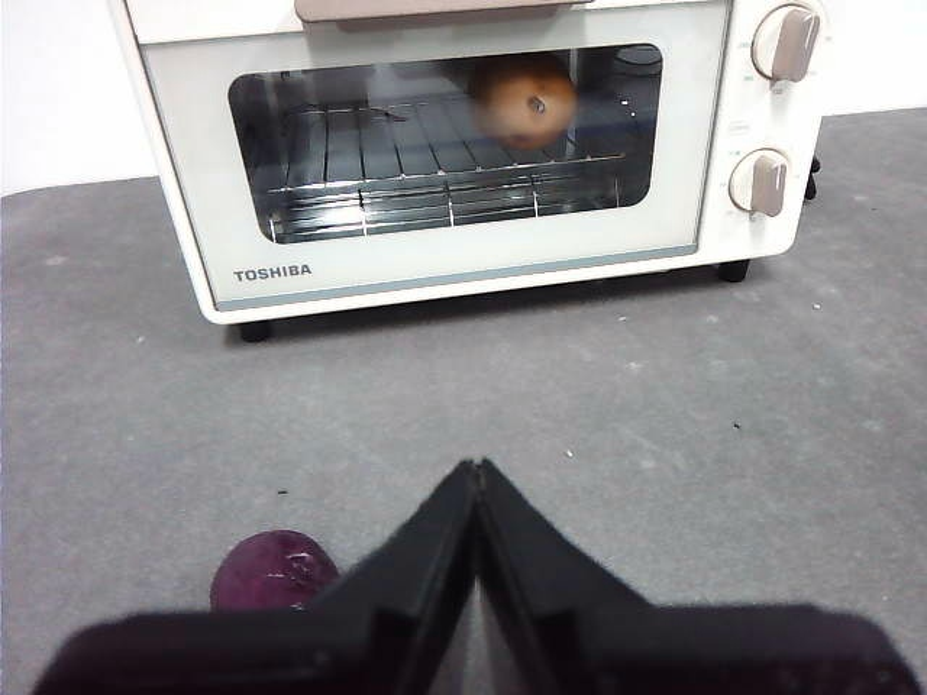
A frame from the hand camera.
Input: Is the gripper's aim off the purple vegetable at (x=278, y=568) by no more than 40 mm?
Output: No.
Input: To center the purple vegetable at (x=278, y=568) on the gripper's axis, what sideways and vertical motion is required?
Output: Left by 6.4 cm / down by 7.0 cm.
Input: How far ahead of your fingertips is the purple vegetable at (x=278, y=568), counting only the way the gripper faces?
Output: 6.9 cm.
